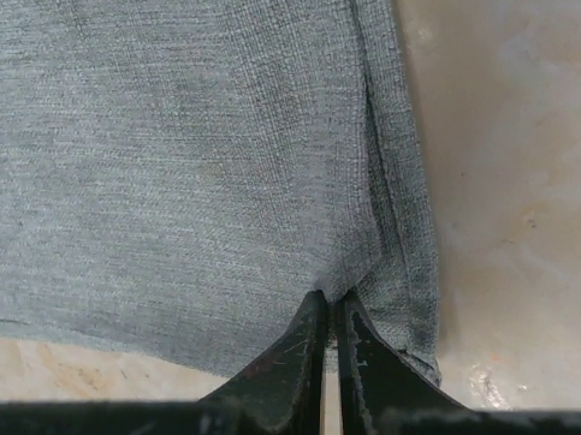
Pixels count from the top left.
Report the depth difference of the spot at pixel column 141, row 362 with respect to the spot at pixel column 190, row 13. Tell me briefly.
Looks like 8.9 cm.

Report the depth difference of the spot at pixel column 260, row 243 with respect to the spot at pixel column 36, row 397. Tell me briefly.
Looks like -11.9 cm.

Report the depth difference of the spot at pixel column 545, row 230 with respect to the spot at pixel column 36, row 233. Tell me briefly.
Looks like -8.1 cm.

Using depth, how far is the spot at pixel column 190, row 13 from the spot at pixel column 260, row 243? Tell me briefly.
Close to 6.4 cm.

